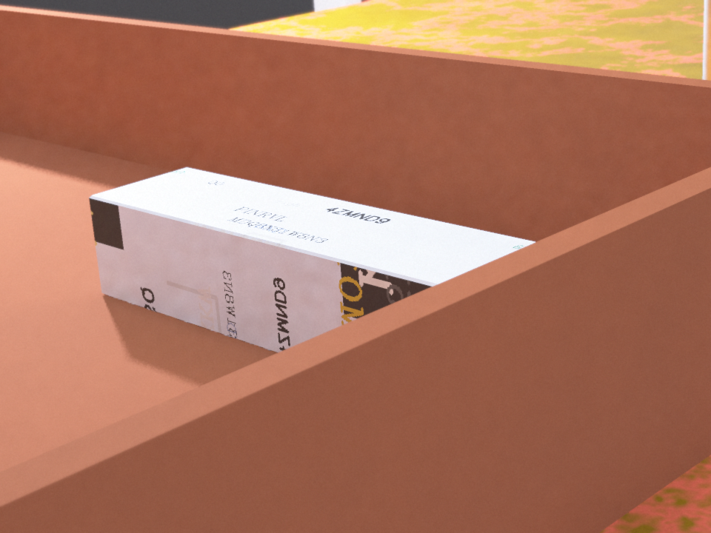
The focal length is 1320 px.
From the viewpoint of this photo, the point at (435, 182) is five hundred thirty-three millimetres away.
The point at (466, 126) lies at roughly five hundred thirteen millimetres from the camera.
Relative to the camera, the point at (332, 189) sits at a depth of five hundred seventy-nine millimetres.
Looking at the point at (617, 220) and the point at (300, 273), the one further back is the point at (300, 273).
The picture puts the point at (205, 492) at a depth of two hundred twenty-five millimetres.
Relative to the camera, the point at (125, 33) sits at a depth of six hundred fifty-seven millimetres.
